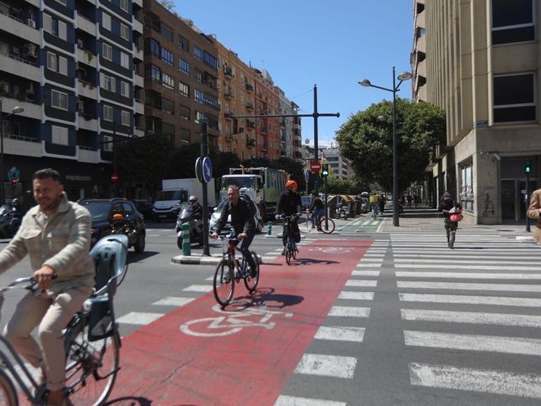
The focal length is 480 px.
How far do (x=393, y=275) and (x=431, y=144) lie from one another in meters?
27.7

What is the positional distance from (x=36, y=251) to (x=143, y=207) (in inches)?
1256

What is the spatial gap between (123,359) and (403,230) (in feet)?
63.2

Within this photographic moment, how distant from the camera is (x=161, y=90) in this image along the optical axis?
166 feet

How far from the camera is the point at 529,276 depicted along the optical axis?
9.12m

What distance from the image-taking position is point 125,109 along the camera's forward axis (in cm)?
4515

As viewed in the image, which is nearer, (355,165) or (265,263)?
(265,263)

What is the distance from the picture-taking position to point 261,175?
29672 millimetres

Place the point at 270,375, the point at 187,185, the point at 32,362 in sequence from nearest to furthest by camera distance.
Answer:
the point at 32,362, the point at 270,375, the point at 187,185

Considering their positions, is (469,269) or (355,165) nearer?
(469,269)

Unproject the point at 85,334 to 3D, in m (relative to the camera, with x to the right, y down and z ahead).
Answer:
(-1.40, 0.99, 3.54)

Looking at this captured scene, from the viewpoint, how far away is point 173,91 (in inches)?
2107

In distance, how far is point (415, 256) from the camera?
1234 centimetres

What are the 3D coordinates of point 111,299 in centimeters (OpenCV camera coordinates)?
(-119, 73, 353)

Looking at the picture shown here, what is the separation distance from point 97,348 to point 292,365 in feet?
6.03

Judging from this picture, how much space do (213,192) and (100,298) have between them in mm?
30894

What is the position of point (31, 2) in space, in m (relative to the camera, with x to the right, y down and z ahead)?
(-17.47, -14.64, 33.88)

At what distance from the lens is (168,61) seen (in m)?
52.7

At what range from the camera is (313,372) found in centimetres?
432

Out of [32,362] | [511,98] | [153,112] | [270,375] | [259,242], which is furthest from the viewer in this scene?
[153,112]

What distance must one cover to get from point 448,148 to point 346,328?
1286 inches

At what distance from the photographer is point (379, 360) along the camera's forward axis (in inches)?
182

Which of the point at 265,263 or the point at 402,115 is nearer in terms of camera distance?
the point at 265,263
